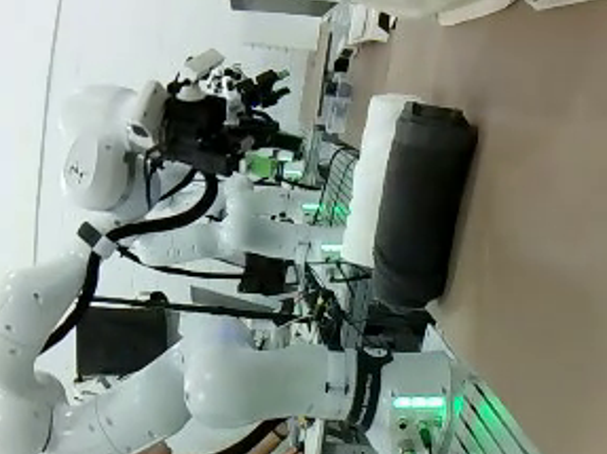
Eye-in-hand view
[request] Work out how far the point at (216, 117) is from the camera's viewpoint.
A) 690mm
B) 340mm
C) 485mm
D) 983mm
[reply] D
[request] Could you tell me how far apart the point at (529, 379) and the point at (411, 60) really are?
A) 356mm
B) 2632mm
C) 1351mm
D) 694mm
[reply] D
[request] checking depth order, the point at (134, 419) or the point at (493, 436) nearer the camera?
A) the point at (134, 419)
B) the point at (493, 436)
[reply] B
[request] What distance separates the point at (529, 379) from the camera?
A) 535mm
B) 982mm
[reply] A
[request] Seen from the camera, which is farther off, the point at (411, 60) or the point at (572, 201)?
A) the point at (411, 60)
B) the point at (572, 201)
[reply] A
